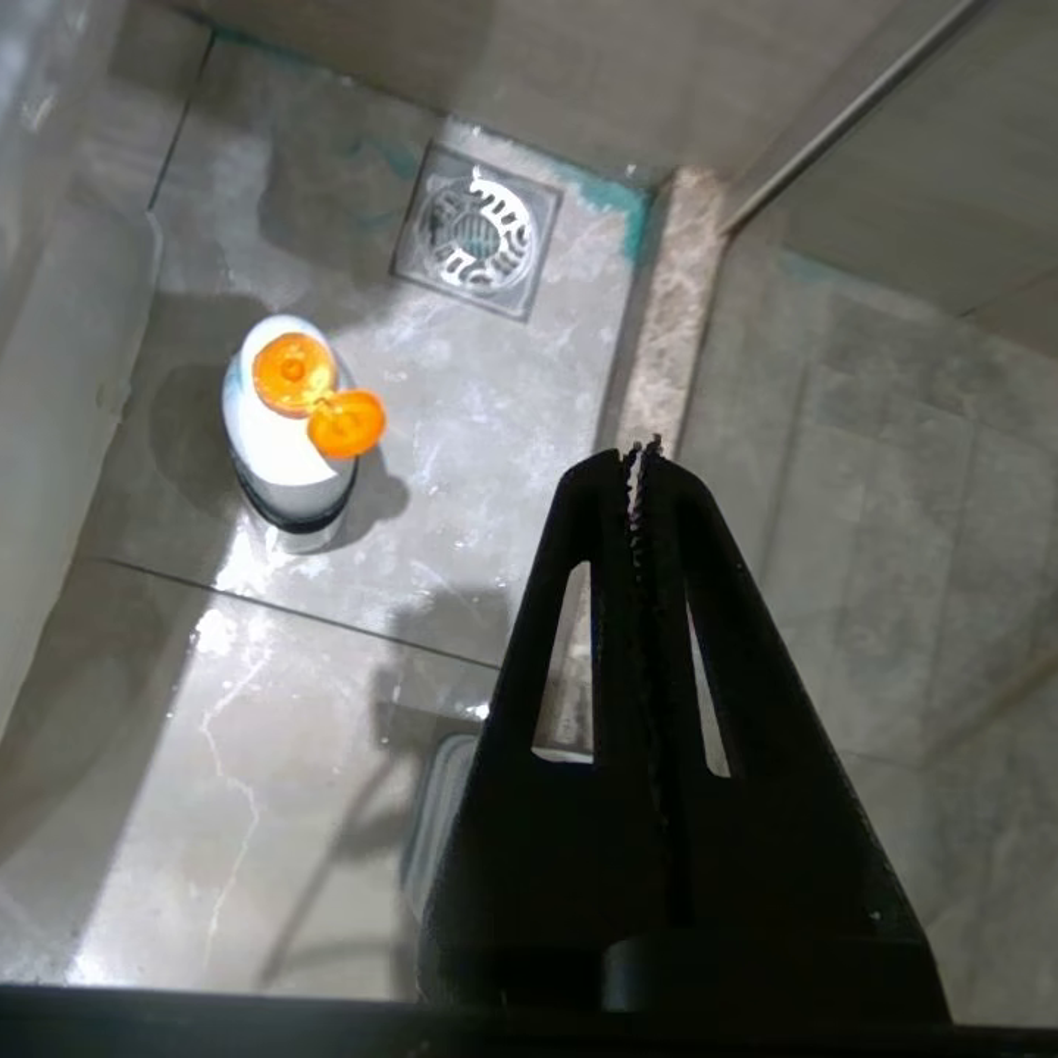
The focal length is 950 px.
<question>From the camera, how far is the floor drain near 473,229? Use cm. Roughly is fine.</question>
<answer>Estimated at 68 centimetres.</answer>
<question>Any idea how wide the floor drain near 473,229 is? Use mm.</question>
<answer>103 millimetres</answer>
